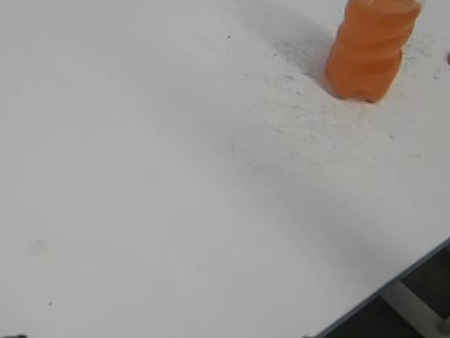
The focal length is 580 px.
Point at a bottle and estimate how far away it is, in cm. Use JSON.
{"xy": [384, 6], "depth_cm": 48.2}
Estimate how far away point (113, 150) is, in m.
0.513
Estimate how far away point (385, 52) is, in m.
0.511
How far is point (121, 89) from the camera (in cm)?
56.6
